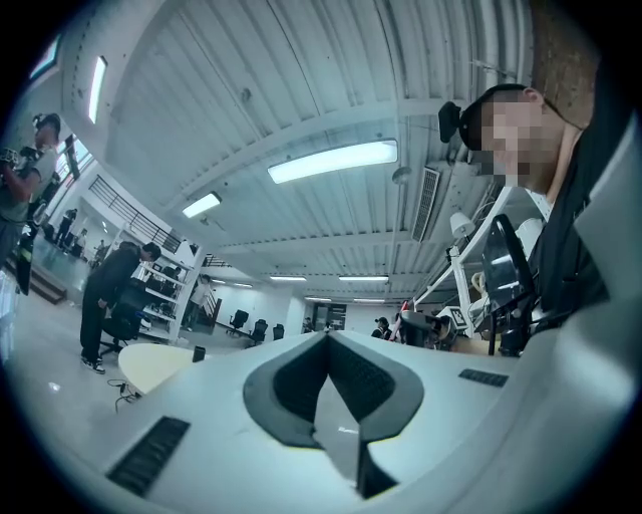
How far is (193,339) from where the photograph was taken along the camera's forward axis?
3236 mm

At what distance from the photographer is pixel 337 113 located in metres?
0.968

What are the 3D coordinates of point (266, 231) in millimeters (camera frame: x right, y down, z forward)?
(-1167, -483, 2979)

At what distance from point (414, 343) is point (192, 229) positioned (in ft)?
15.861

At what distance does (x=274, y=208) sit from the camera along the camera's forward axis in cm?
233.9

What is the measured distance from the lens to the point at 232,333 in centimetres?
503.4

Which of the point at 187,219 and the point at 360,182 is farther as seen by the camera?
the point at 187,219

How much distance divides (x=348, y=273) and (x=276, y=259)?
83.46 inches

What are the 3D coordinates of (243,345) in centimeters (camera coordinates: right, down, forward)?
(-277.2, 315.3, 444.2)

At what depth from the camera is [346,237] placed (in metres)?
2.707

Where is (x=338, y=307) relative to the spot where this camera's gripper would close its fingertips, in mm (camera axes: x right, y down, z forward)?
(543, 1869, 5221)

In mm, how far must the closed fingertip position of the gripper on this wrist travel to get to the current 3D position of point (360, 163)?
1338

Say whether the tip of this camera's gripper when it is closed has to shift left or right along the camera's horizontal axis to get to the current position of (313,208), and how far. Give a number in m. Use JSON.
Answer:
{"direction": "left", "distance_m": 0.158}

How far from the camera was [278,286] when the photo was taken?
17.769 ft

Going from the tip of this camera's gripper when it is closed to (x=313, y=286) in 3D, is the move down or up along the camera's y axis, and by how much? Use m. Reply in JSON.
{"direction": "down", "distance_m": 1.097}

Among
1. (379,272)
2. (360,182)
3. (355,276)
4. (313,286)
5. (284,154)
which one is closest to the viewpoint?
(284,154)

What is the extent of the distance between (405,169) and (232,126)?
179.7 cm

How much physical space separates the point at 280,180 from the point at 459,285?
193.2cm

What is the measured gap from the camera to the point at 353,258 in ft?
11.543

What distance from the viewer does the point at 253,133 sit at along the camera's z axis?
1.272m

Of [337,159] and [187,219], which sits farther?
[187,219]

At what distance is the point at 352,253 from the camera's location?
3.313 metres

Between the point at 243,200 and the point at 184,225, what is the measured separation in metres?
2.435

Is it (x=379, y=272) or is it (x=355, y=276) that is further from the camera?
(x=379, y=272)

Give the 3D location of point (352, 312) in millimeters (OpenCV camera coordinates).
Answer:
(1041, 2065, 5166)

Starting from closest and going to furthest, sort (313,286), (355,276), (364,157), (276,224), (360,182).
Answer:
(364,157) → (360,182) → (276,224) → (355,276) → (313,286)

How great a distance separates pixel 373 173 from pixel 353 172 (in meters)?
0.233
